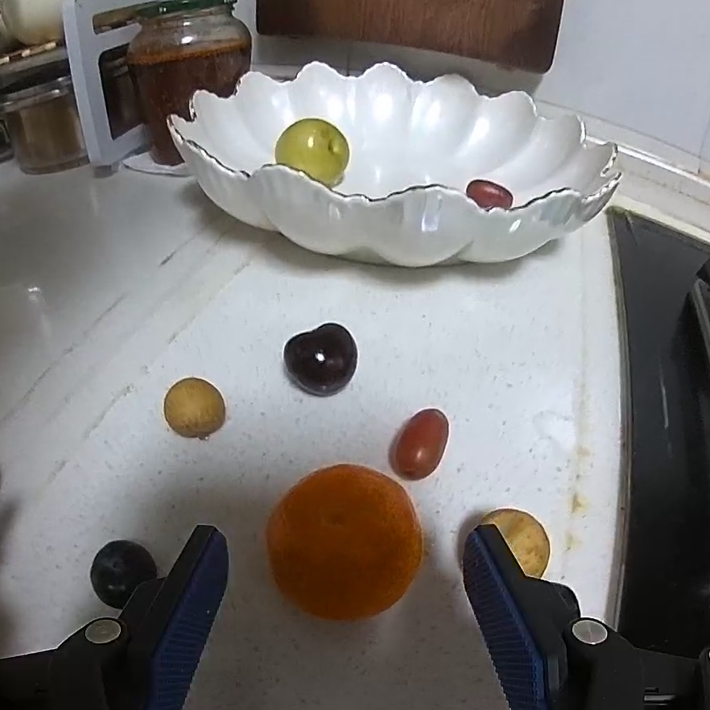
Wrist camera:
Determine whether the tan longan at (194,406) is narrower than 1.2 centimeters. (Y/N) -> N.
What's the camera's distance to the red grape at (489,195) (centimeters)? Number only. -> 29
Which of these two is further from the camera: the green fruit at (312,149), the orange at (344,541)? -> green fruit
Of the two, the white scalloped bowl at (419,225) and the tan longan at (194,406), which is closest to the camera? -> tan longan
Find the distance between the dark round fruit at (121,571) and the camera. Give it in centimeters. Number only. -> 13
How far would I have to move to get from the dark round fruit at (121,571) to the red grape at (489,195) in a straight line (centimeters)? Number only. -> 29
